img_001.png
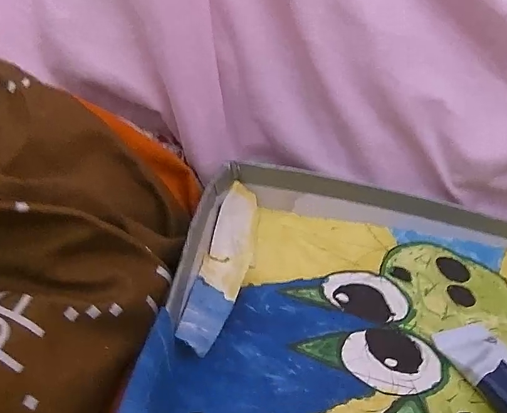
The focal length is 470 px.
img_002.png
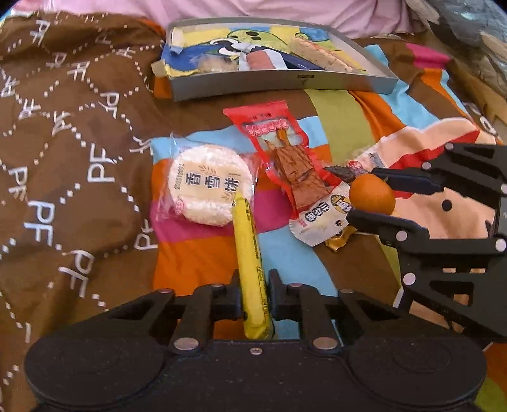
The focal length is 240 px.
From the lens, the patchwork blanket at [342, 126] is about 26.3 cm away.
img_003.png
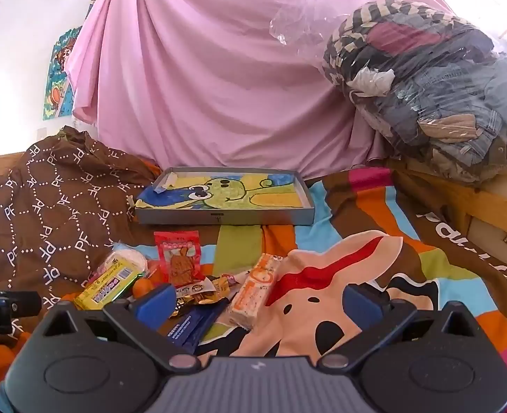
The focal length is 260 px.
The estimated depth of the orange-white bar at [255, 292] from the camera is 31.3 cm.
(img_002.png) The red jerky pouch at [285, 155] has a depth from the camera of 22.2 cm.
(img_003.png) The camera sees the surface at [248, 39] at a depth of 65.3 cm.
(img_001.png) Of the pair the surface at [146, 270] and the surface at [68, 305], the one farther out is the surface at [146, 270].
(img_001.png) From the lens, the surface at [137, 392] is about 14.8 cm away.
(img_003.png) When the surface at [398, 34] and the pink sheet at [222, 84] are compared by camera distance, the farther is the pink sheet at [222, 84].
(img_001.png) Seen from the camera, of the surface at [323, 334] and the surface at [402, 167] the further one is the surface at [402, 167].
